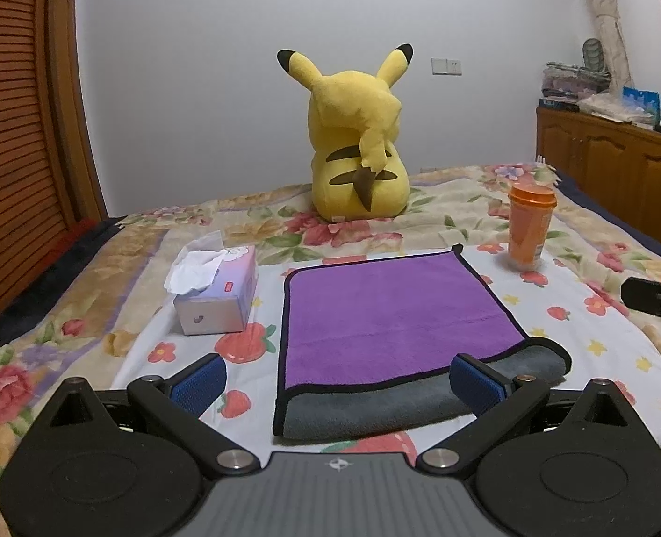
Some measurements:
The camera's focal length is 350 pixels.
Operator: Report the depth value at the surface at column 150, row 163. Roughly is fine.
Robot: 5 feet
Operator: Report the depth value at the surface at column 460, row 121. Roughly is fine.
Robot: 6 feet
Operator: Report the depth value at the surface at column 149, row 46. Roughly is fine.
Robot: 4 feet
Operator: Report the depth value at the surface at column 125, row 81. Roughly is fine.
Robot: 5 feet
Operator: Report the depth value at the surface at column 112, row 199. Roughly is fine.
Robot: 6 feet
